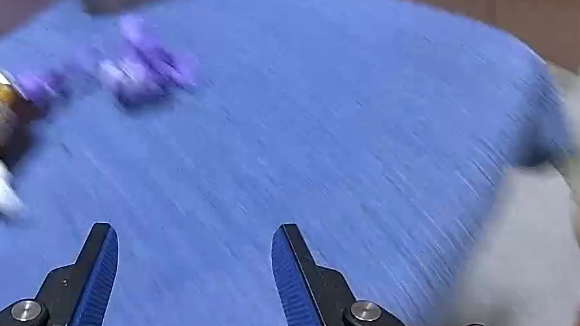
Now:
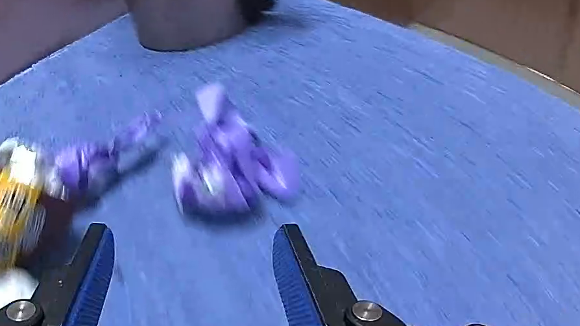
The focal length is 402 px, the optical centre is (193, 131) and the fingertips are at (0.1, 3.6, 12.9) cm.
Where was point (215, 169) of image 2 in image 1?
[136, 68]
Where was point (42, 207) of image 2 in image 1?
[13, 112]
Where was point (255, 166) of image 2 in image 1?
[165, 66]
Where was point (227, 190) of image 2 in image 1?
[146, 81]
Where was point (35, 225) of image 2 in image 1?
[8, 124]
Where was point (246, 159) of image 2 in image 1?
[158, 60]
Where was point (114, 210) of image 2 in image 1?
[71, 124]
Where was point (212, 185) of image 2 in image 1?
[135, 79]
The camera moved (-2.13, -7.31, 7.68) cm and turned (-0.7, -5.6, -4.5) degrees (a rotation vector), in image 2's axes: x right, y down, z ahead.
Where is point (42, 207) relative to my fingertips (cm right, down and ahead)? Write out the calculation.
Same point in image 1: (13, 112)
Lens distortion: too large to triangulate
Depth by eye ≈ 20.9 cm
Right of the camera ≈ -8.4 cm
Down from the camera ≈ 4.3 cm
From the fingertips = (right, down, depth) - fingertips = (-8.4, 4.3, 20.9) - (0.1, 3.6, 12.9) = (-8.5, 0.7, 8.0) cm
Between the fingers? no
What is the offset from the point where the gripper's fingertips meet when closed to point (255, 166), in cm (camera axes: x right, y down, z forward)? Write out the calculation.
Same point in image 1: (165, 66)
Lens distortion: small
With the camera's turn undone = (165, 66) rotated by (0.7, 5.6, 4.5) degrees = (210, 61)
Disparity in y = 61 - 166 = -105 px
Pixels from centre = 61 - 131 = -70 px
Depth = (focal length × move down - pixels from centre × move ahead) / disparity = (402 × (-7.31) - (-70) × 7.68) / (-105) = (-2938.62 - (-537.6)) / (-105) = -2401.02 / (-105) = 22.9 cm
Right of the camera = (x - centre x) × depth / focal length = (255 - 193) × 22.9 / 402 = 3.5 cm
Down from the camera = (y - centre y) × depth / focal length = (166 - 131) × 22.9 / 402 = 2.0 cm
From the fingertips = (right, down, depth) - fingertips = (3.5, 2.0, 22.9) - (0.1, 3.6, 12.9) = (3.4, -1.6, 10.0) cm
Between the fingers? no
